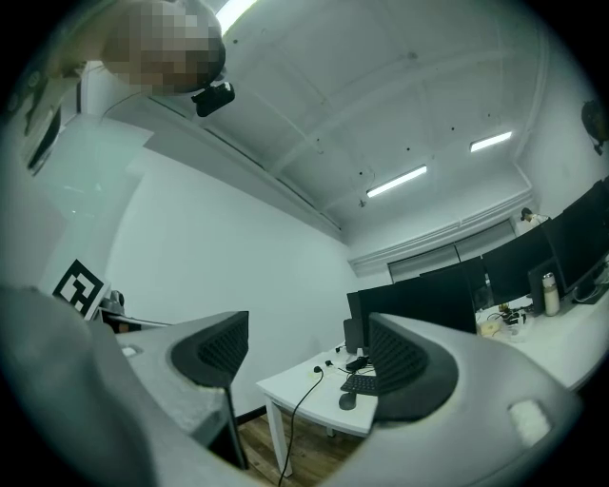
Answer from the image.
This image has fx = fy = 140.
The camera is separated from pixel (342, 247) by 363.2 cm.
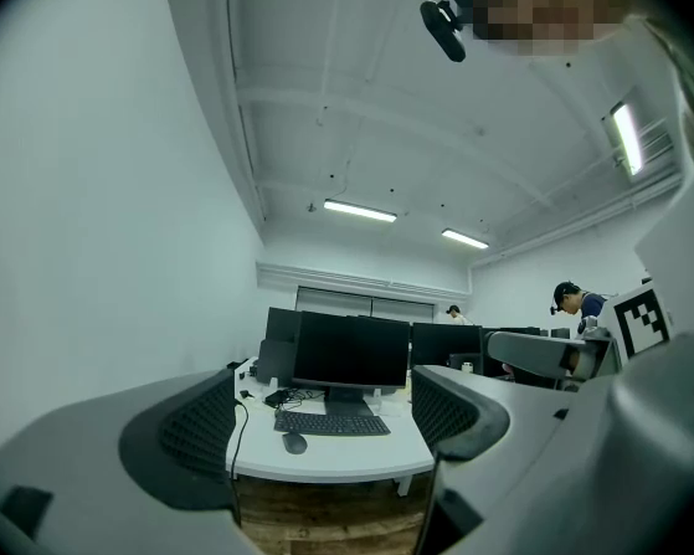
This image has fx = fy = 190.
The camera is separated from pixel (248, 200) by 297.2 cm.
